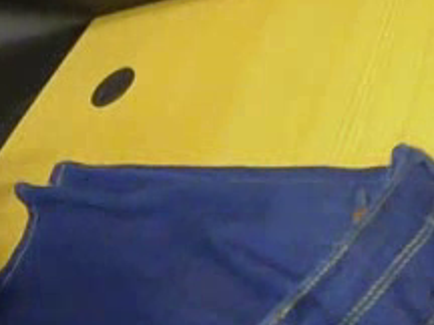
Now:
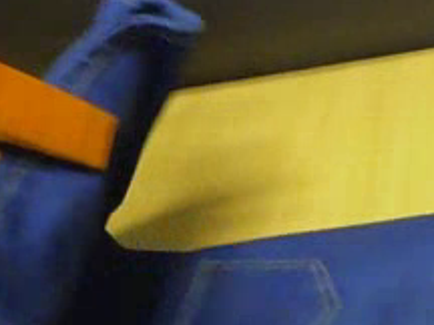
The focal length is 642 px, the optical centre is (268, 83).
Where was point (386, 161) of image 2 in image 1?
out of view
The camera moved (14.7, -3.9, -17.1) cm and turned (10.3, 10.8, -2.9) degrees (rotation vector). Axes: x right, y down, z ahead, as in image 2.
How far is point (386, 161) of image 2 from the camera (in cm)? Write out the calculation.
Match in image 1: out of view, so can't triangulate
Estimated depth: about 51.2 cm
